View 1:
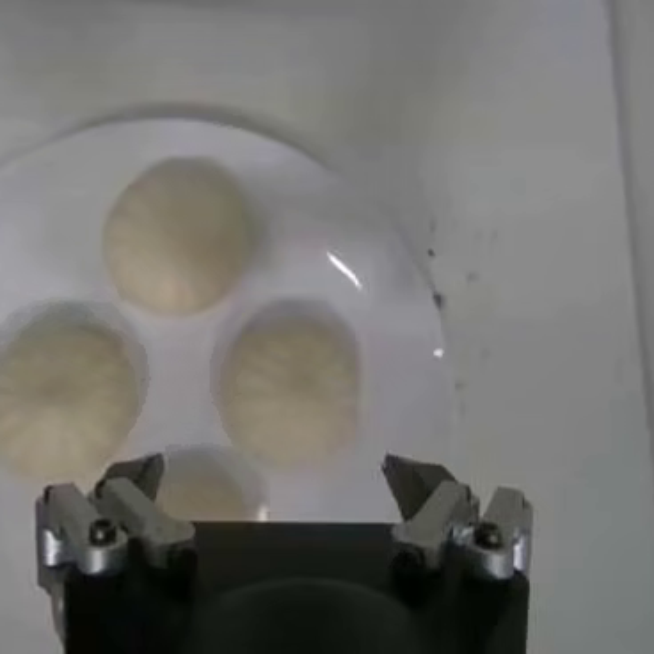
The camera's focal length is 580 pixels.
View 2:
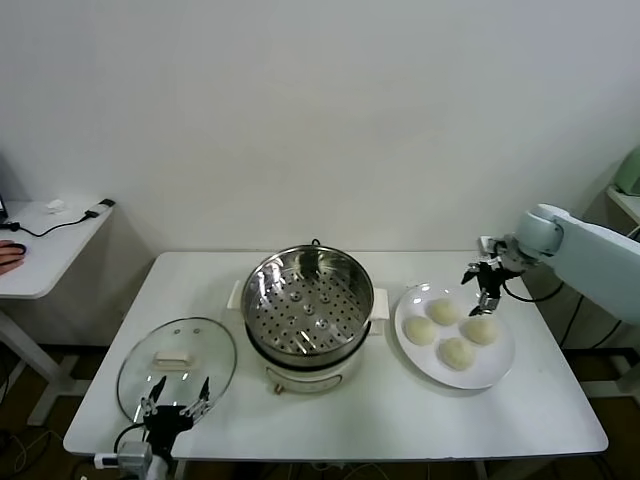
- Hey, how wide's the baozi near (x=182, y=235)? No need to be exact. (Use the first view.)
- about 85 mm
